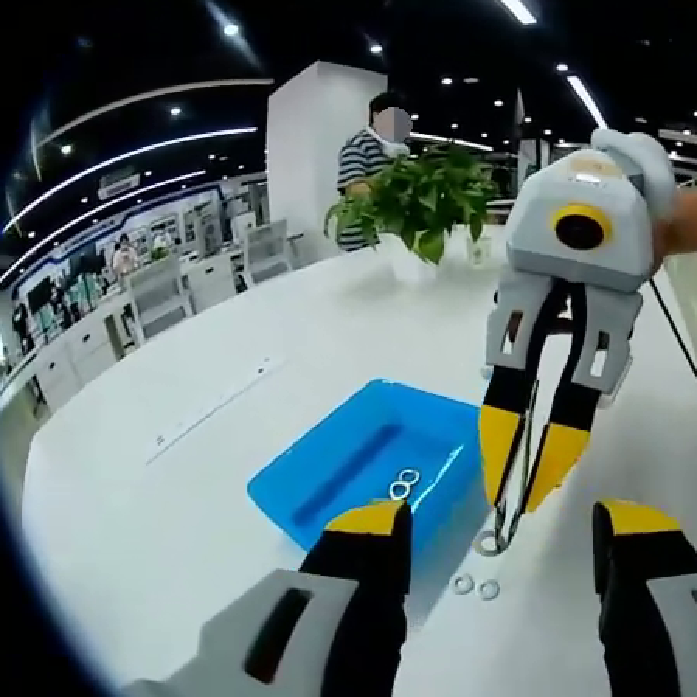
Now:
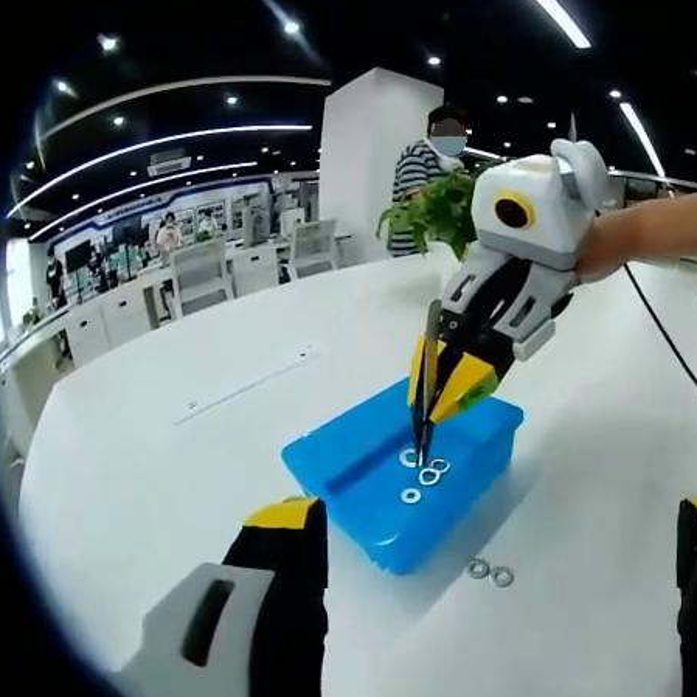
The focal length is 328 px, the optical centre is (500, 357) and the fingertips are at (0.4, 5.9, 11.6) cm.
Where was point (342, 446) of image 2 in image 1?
[310, 467]
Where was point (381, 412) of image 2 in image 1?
[343, 425]
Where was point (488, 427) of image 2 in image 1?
[454, 429]
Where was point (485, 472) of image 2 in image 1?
[456, 479]
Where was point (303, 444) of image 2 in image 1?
[267, 473]
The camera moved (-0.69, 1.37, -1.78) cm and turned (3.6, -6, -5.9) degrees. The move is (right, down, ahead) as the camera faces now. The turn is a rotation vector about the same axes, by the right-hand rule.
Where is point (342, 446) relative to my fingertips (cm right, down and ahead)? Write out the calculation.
In image 1: (310, 467)
Lens distortion: too large to triangulate
Depth: about 24.7 cm
Right of the camera: about -13.4 cm
Down from the camera: about 7.5 cm
From the fingertips = (right, down, depth) - fingertips = (-13.4, 7.5, 24.7) - (0.4, 5.9, 11.6) = (-13.8, 1.6, 13.1) cm
If I closed now, would that point be between the fingertips? no
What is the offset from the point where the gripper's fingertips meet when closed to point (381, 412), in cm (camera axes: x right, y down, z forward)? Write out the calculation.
In image 1: (343, 425)
Lens distortion: too large to triangulate
Depth: about 28.3 cm
Right of the camera: about -10.9 cm
Down from the camera: about 5.0 cm
From the fingertips = (right, down, depth) - fingertips = (-10.9, 5.0, 28.3) - (0.4, 5.9, 11.6) = (-11.3, -0.9, 16.7) cm
If I closed now, would that point be between the fingertips? no
